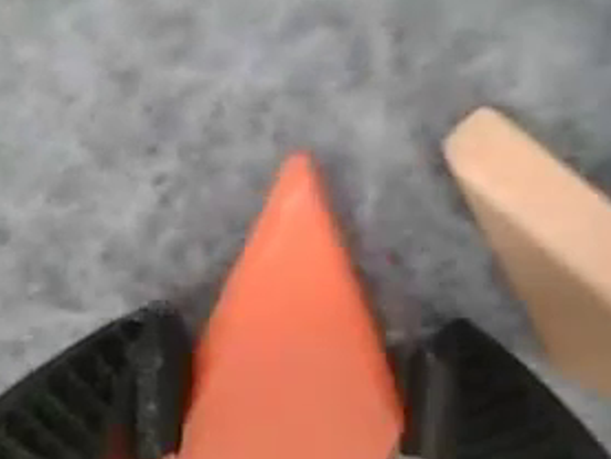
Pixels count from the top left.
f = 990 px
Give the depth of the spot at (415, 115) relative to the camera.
10.6 cm
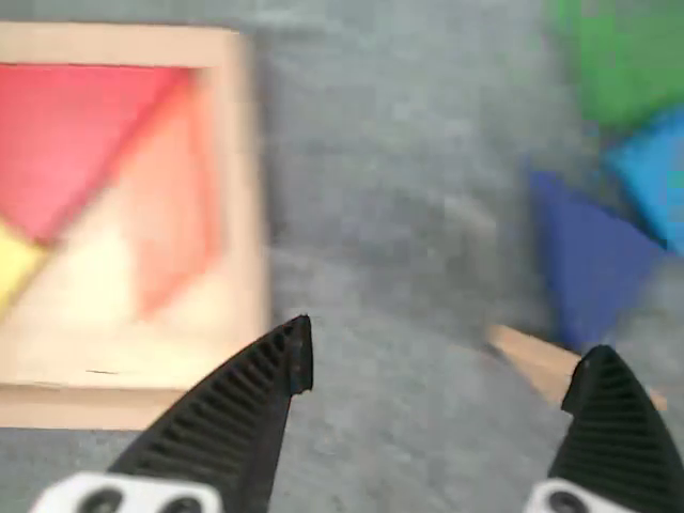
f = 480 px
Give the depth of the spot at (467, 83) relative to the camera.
13.9 cm
